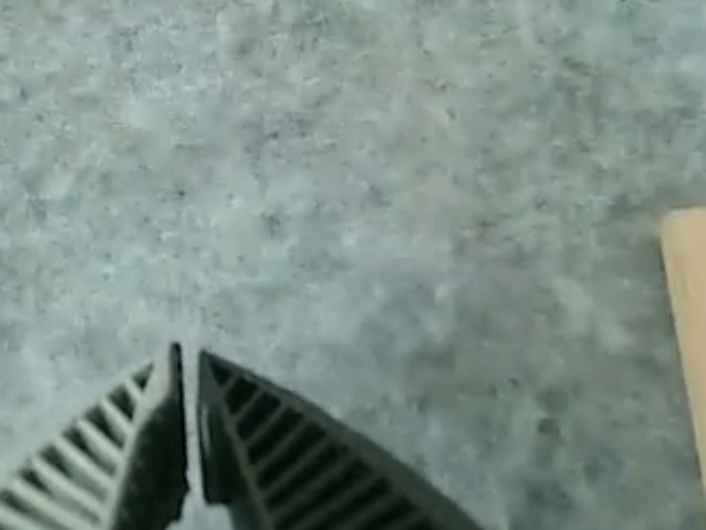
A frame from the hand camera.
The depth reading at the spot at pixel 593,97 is 178 mm.
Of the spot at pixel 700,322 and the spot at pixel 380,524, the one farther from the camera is the spot at pixel 700,322.
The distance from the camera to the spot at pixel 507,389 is 162 mm.
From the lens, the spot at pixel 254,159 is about 181 mm away.
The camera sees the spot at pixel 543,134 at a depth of 177 mm.
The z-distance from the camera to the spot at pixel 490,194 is 174 mm.
